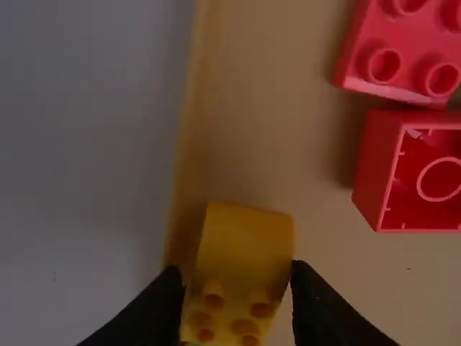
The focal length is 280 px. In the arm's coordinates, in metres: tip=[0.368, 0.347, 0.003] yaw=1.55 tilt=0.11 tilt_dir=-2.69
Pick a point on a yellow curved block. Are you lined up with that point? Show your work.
Yellow curved block: at (235, 290)
Where the gripper would land: (238, 277)
Error right in the image ≈ 0.000 m
Error up in the image ≈ 0.002 m
Image right, in the arm's axes = (cos(yaw), sin(yaw)) = (cos(1.55), sin(1.55)) = (0.021, 1.000)
Image up, in the arm's axes = (-sin(yaw), cos(yaw)) = (-1.000, 0.021)
Move = error right · image right + error up · image up = 0.000 · (0.021, 1.000) + 0.002 · (-1.000, 0.021) = (-0.002, 0.000) m
New position = tip + move = (0.368, 0.347) + (-0.002, 0.000) = (0.366, 0.347) m
Length of the move = √((-0.002)² + 0.000²) = 0.002 m
Lined up (within 0.02 m)? 0.002 < 0.02, so yes
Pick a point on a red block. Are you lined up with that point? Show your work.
Red block: at (407, 189)
Where the gripper would land: (238, 277)
Error right in the image ≈ 0.050 m
Error up in the image ≈ 0.032 m
Image right, in the arm's axes = (cos(yaw), sin(yaw)) = (cos(1.55), sin(1.55)) = (0.021, 1.000)
Image up, in the arm's axes = (-sin(yaw), cos(yaw)) = (-1.000, 0.021)
Move = error right · image right + error up · image up = 0.050 · (0.021, 1.000) + 0.032 · (-1.000, 0.021) = (-0.031, 0.051) m
New position = tip + move = (0.368, 0.347) + (-0.031, 0.051) = (0.337, 0.398) m
Length of the move = √((-0.031)² + 0.051²) = 0.060 m
Lined up (within 0.02 m)? 0.060 ≥ 0.02, so no
